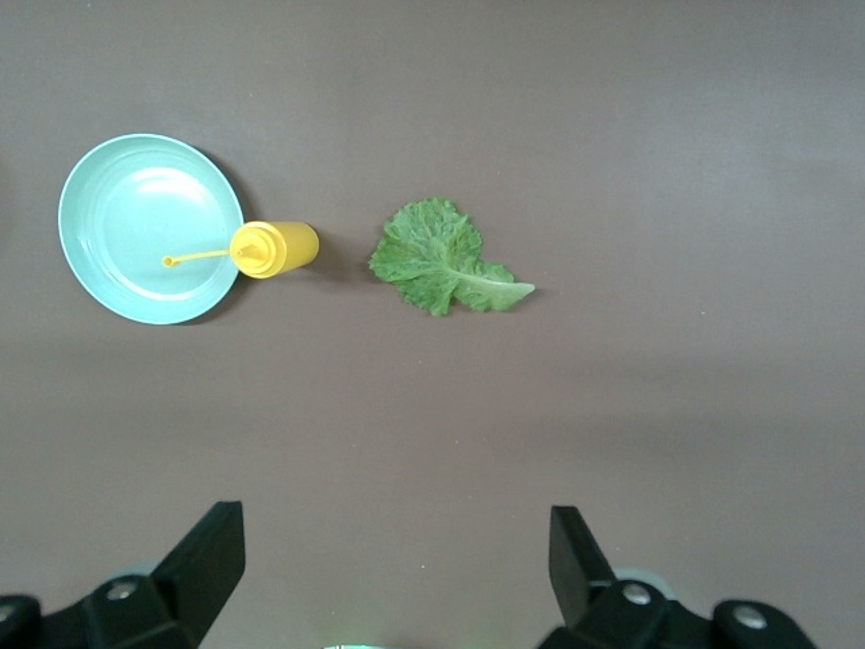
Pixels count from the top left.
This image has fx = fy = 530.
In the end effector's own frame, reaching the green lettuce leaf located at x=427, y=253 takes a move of 0.006 m to the right, 0.091 m up and 0.410 m forward.
